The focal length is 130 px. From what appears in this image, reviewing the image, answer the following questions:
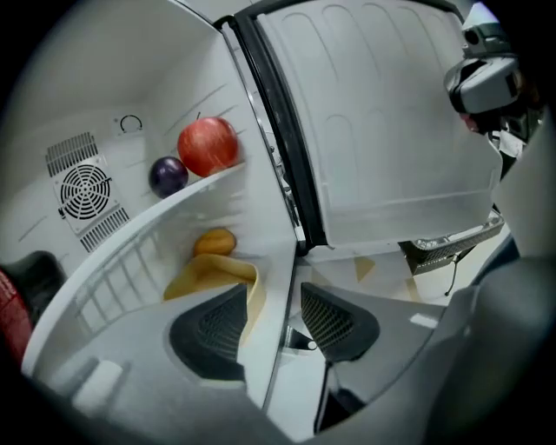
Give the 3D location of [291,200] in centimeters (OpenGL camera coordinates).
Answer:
(2.4, 3.6, -22.9)

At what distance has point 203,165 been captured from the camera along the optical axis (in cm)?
13.4

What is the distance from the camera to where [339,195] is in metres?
0.205

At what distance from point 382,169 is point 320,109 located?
12.7cm

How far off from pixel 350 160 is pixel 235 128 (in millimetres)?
180

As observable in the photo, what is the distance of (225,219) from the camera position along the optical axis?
0.916 feet

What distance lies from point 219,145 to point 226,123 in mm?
33

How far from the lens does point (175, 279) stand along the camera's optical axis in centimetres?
20.2

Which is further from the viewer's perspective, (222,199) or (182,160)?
(222,199)

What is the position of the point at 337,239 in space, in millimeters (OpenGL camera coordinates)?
(100, -32, -208)

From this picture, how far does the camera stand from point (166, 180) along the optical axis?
0.329ft

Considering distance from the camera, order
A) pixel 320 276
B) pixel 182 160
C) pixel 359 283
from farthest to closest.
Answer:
pixel 320 276 → pixel 359 283 → pixel 182 160

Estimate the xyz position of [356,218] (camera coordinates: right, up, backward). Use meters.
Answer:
(0.142, 0.004, -0.215)

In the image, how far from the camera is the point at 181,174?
110 mm

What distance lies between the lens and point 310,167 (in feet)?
0.597

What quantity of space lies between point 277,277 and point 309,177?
168 mm

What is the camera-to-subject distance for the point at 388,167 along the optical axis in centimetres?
15.6

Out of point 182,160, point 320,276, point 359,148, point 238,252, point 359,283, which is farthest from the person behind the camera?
point 238,252

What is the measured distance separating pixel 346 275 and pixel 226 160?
280 millimetres

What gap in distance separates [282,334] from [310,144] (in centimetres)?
25.6

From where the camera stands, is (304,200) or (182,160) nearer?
(182,160)

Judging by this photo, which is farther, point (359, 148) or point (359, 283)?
point (359, 283)

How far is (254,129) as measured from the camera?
0.171m
